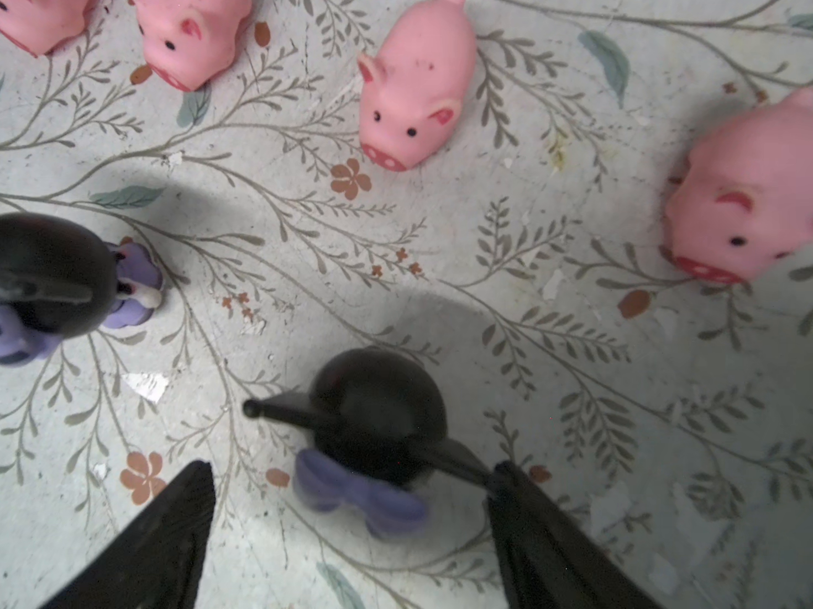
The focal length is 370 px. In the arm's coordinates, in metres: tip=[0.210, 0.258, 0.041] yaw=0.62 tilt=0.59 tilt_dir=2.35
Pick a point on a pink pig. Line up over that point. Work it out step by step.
Pink pig: at (745, 207)
Spot straight below the gripper: (348, 481)
Gap right in the picture ~ 0.106 m
Gap up in the picture ~ 0.067 m
Picture right, in the arm's axes = (cos(yaw), sin(yaw)) = (cos(0.62), sin(0.62)) = (0.814, 0.581)
Picture up, in the arm's axes = (-sin(yaw), cos(yaw)) = (-0.581, 0.814)
Move = gap right * picture right + gap up * picture up = 0.106 * (0.814, 0.581) + 0.067 * (-0.581, 0.814) = (0.047, 0.116) m
Goal = tip + move = (0.210, 0.258) + (0.047, 0.116) = (0.257, 0.374) m
Distance to move = sqrt(0.047**2 + 0.116**2) = 0.125 m
Lined up before moving (within 0.02 m)? 0.125 >= 0.02, so no
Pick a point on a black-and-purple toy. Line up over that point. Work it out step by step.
Black-and-purple toy: at (41, 283)
Spot straight below the gripper: (348, 481)
Gap right in the picture ~ -0.072 m
Gap up in the picture ~ 0.046 m
Picture right, in the arm's axes = (cos(yaw), sin(yaw)) = (cos(0.62), sin(0.62)) = (0.814, 0.581)
Picture up, in the arm's axes = (-sin(yaw), cos(yaw)) = (-0.581, 0.814)
Move = gap right * picture right + gap up * picture up = -0.072 * (0.814, 0.581) + 0.046 * (-0.581, 0.814) = (-0.085, -0.004) m
Goal = tip + move = (0.210, 0.258) + (-0.085, -0.004) = (0.125, 0.254) m
Distance to move = sqrt((-0.085)**2 + (-0.004)**2) = 0.085 m
Lined up before moving (within 0.02 m)? 0.085 >= 0.02, so no
